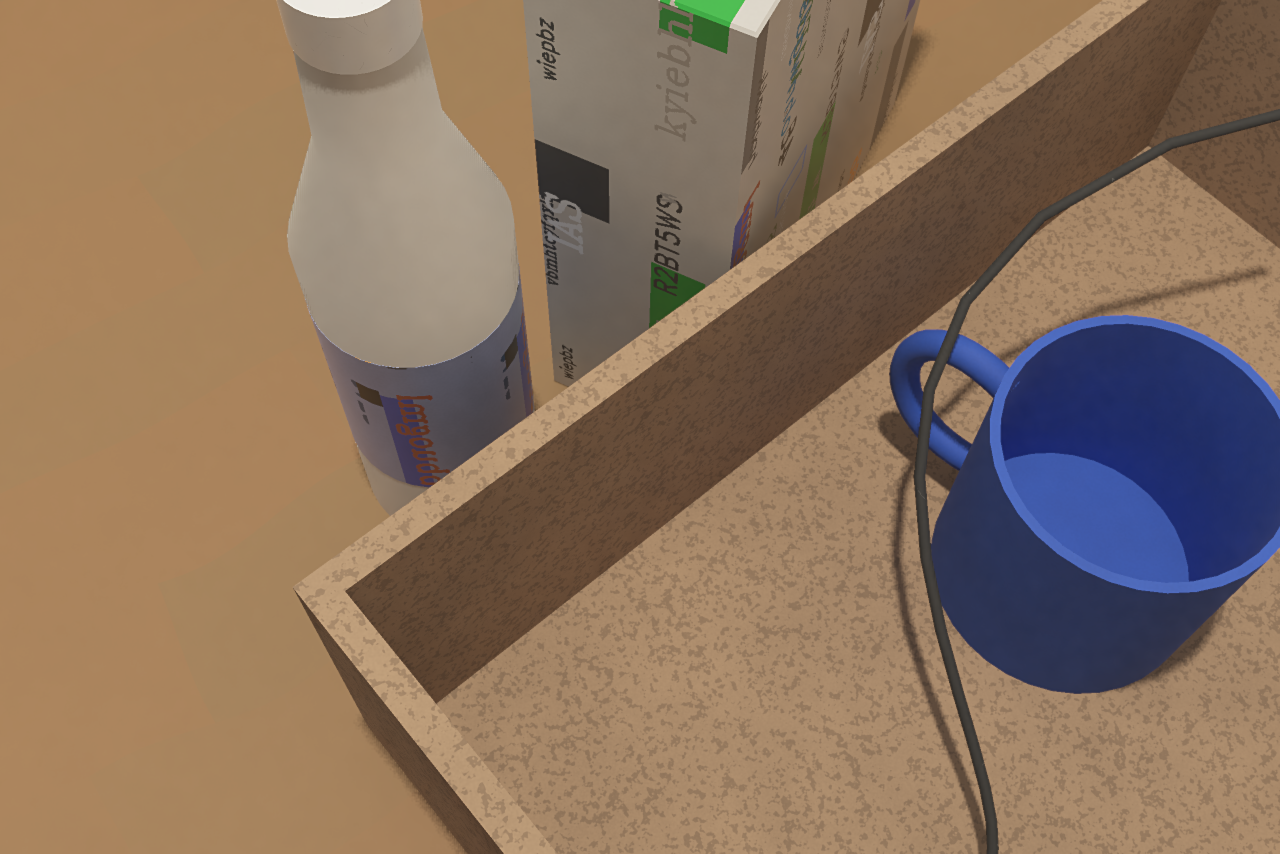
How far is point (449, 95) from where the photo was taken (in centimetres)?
58.4

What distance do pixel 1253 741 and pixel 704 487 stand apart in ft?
0.634

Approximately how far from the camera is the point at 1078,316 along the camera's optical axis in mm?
534

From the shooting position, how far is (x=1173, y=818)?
448 millimetres

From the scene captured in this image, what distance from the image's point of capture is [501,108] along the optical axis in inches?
22.86

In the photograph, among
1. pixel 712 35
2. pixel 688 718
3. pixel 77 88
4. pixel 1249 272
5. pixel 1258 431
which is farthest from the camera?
pixel 77 88

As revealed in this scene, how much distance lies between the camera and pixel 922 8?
1.997ft

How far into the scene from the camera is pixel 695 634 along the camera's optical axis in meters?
0.475

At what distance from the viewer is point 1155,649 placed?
434 mm

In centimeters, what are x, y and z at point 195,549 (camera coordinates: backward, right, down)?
(-49.0, -15.0, 4.1)

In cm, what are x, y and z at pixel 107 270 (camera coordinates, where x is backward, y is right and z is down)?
(-54.2, -19.9, -5.9)

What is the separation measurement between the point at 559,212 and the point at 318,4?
0.139 m

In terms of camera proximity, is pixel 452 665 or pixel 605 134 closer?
pixel 605 134

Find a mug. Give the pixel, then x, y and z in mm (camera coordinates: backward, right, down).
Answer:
(1110, 483), at (-498, 162, 19)

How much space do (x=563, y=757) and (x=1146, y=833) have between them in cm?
18.2

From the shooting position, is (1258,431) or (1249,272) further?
(1249,272)

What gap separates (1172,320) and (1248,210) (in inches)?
2.28

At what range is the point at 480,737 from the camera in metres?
0.458
